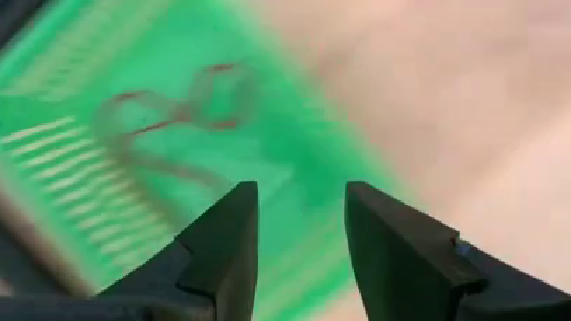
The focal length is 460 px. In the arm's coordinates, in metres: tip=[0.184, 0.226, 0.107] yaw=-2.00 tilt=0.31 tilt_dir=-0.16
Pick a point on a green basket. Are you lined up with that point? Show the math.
Green basket: pixel (140, 105)
Spot straight below the gripper: (303, 158)
Error right in the picture ≈ -0.080 m
Error up in the picture ≈ 0.025 m
Picture right, in the arm's axes = (cos(yaw), sin(yaw)) = (cos(-2.00), sin(-2.00)) = (-0.416, -0.909)
Picture up, in the arm's axes = (-sin(yaw), cos(yaw)) = (0.909, -0.416)
Move = error right · picture right + error up · picture up = -0.080 · (-0.416, -0.909) + 0.025 · (0.909, -0.416) = (0.056, 0.062) m
Goal = tip + move = (0.184, 0.226) + (0.056, 0.062) = (0.240, 0.288) m
Distance to move = √(0.056² + 0.062²) = 0.084 m
Lined up (within 0.02 m)? 0.084 ≥ 0.02, so no
